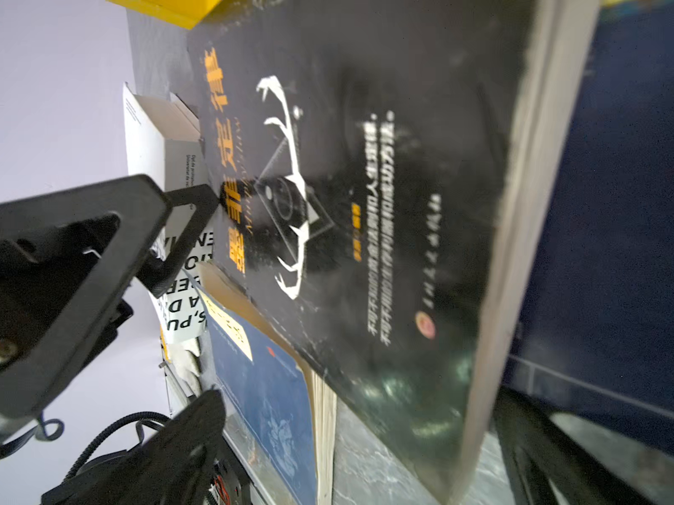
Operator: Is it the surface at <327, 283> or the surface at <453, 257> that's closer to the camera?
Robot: The surface at <453, 257>.
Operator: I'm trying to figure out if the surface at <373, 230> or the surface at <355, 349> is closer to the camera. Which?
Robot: The surface at <373, 230>.
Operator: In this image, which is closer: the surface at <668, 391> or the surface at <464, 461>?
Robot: The surface at <668, 391>.
